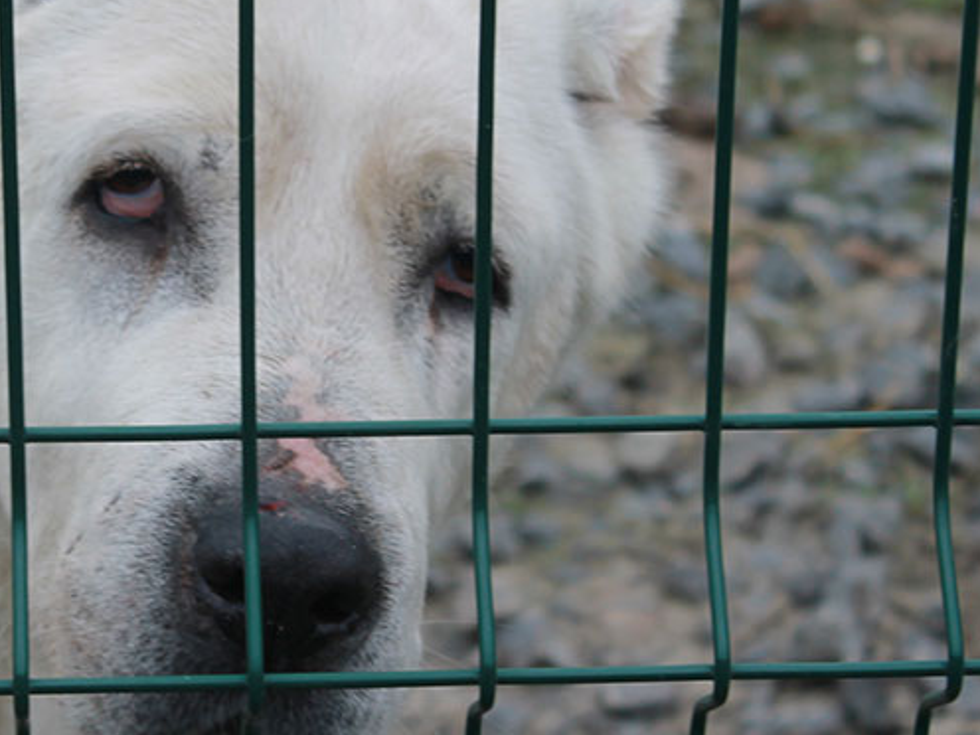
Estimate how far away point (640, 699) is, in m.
4.863
